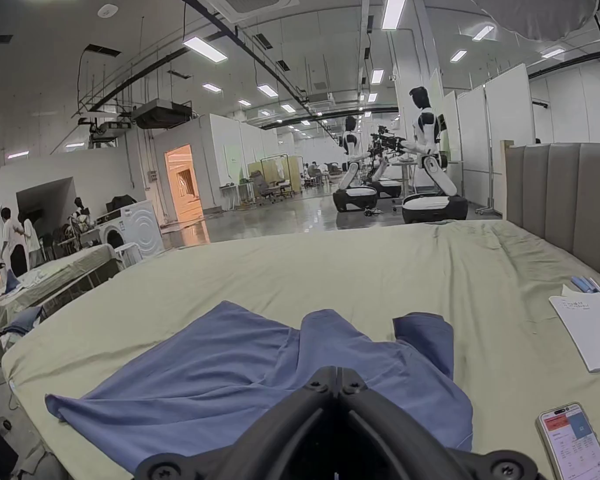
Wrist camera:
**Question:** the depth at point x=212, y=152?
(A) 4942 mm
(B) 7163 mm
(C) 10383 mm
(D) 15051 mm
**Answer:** B

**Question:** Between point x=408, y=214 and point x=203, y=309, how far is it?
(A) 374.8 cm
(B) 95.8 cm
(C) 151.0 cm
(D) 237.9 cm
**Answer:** D

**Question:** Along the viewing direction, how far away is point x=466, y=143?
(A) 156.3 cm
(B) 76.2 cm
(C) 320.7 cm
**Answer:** C

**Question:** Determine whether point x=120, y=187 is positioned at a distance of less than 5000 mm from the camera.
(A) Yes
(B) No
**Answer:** B

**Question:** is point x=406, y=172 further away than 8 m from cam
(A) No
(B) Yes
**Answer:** A

